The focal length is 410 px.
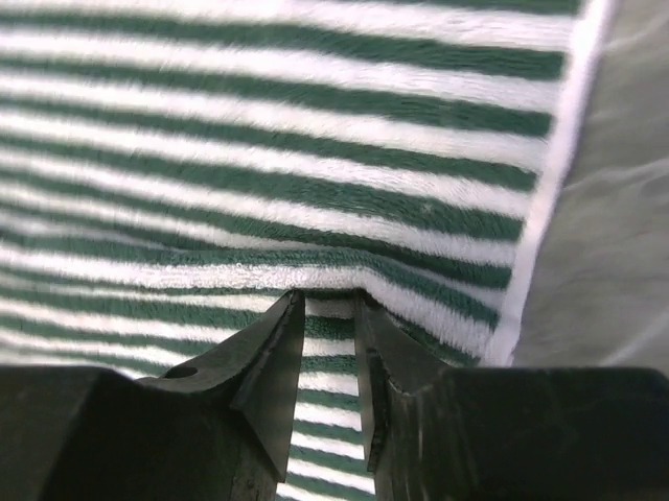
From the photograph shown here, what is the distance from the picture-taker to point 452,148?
12.6 centimetres

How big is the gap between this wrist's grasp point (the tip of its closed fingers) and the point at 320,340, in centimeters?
1.8

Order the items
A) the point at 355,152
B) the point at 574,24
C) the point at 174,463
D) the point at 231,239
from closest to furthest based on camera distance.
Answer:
the point at 174,463 → the point at 574,24 → the point at 355,152 → the point at 231,239

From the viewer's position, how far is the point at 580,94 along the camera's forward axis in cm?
11.2

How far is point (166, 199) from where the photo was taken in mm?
170

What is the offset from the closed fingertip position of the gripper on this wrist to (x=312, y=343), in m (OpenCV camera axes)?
(-0.006, 0.018, 0.007)

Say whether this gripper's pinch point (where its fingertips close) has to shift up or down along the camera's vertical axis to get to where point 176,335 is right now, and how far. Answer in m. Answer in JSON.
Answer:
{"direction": "down", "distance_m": 0.019}

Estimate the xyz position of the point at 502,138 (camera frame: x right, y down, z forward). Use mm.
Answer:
(47, -33, 121)

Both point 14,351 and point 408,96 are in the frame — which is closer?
point 408,96

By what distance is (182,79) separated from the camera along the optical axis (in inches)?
5.91

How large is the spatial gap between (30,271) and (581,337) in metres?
0.243

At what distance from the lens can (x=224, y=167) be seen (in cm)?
15.5

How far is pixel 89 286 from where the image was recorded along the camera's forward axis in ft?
0.618

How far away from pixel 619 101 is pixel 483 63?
3.8 centimetres

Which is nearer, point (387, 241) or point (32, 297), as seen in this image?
point (387, 241)

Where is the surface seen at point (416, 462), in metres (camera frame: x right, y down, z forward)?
(0.009, 0.026, 0.049)

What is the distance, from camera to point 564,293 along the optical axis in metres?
0.128

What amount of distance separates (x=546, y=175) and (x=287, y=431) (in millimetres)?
106

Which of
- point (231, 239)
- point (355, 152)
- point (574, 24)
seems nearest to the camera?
point (574, 24)

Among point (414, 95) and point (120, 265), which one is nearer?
point (414, 95)

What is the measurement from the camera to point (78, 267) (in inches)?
7.51

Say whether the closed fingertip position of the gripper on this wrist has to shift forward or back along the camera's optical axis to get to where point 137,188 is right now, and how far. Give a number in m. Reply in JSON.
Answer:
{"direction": "forward", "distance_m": 0.024}

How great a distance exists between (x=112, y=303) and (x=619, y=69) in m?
0.206

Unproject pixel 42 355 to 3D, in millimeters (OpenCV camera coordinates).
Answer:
(-159, 56, 214)

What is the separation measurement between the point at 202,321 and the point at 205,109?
8.4 cm

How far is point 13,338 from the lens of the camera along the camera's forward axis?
217 mm

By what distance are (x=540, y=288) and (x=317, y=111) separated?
0.093m
